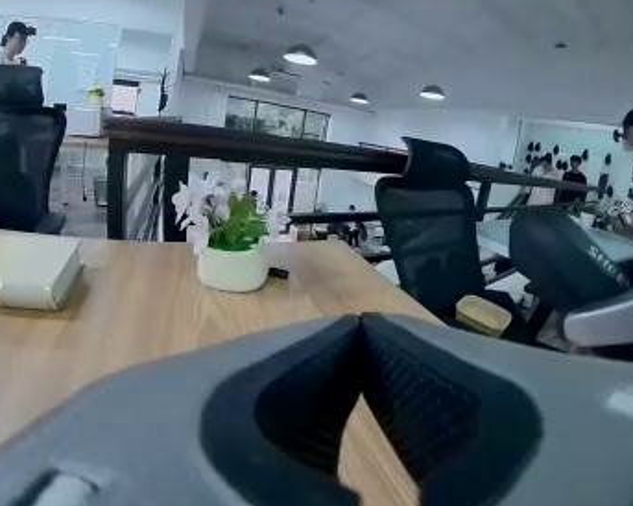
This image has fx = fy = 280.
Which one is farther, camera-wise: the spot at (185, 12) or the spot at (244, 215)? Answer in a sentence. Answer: It's the spot at (185, 12).
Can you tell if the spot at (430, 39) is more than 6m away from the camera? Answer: No
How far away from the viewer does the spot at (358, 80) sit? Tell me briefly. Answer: Somewhere near 5.54m.
